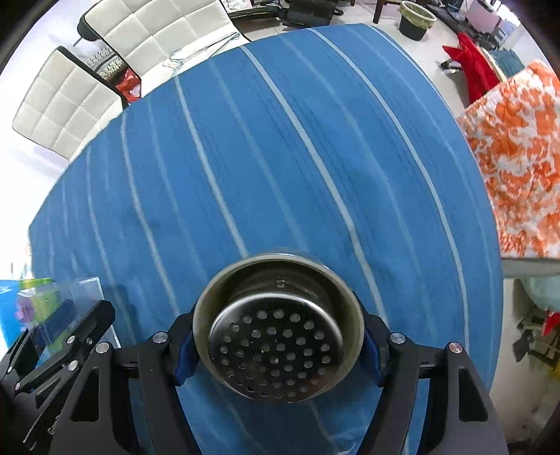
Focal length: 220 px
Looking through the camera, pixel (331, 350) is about 6.6 cm away.
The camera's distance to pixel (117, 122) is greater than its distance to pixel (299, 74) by 2.3 cm.
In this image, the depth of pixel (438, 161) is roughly 11.5 cm.
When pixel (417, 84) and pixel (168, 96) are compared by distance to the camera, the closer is pixel (417, 84).
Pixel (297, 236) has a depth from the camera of 12.9 cm.
